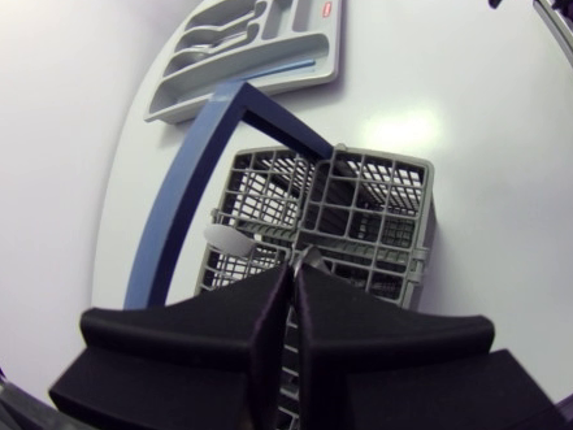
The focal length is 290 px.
- Which is farther out, pixel (168, 118) or pixel (139, 156)?
= pixel (139, 156)
- How far back from the lens is pixel (465, 124) in m?
= 0.249
- Quick one: pixel (187, 276) or pixel (413, 33), which is farther out from the camera?
= pixel (187, 276)
